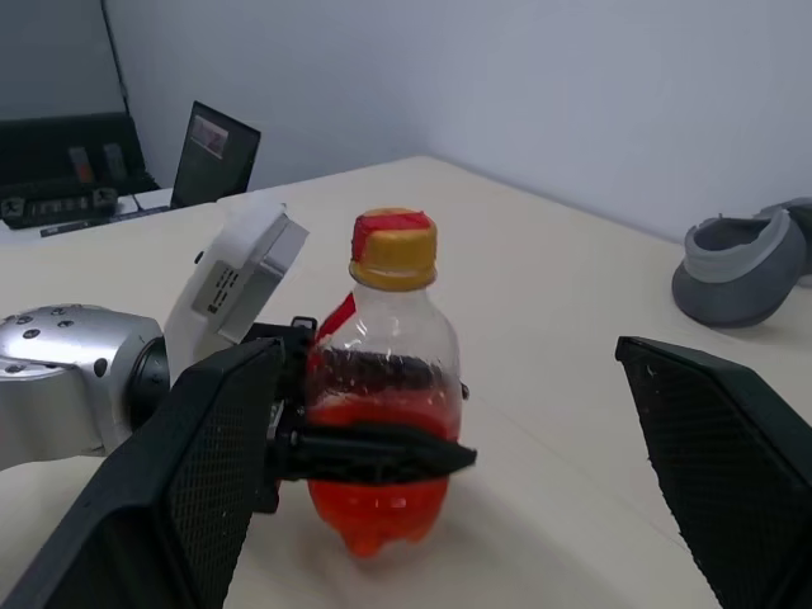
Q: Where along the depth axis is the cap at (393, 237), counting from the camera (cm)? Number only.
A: 16.4
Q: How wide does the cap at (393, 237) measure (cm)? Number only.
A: 2.9
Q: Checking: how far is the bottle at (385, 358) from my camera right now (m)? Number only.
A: 0.183
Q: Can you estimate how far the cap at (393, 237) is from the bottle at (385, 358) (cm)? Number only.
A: 4.6
